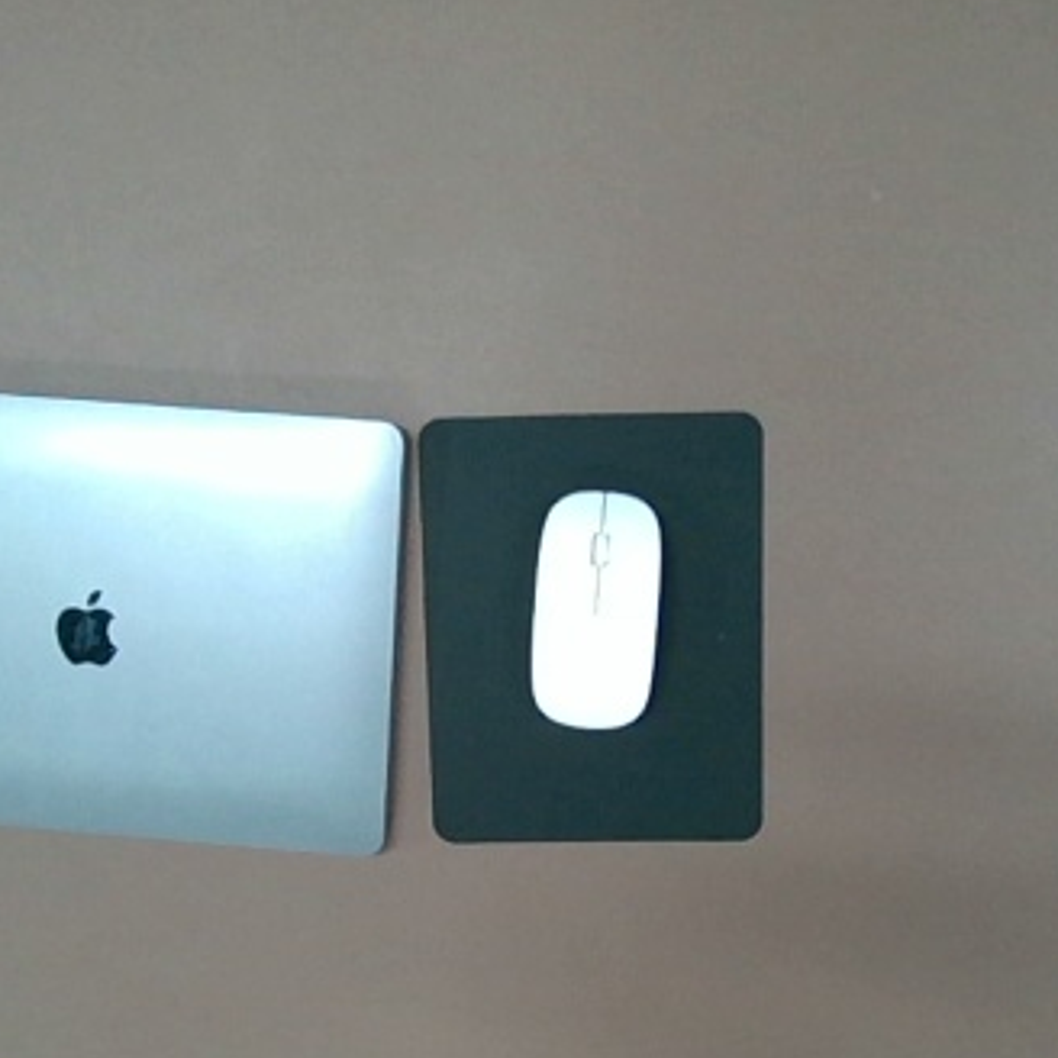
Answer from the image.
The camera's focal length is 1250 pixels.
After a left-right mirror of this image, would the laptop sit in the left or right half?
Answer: right
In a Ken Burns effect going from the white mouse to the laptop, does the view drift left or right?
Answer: left
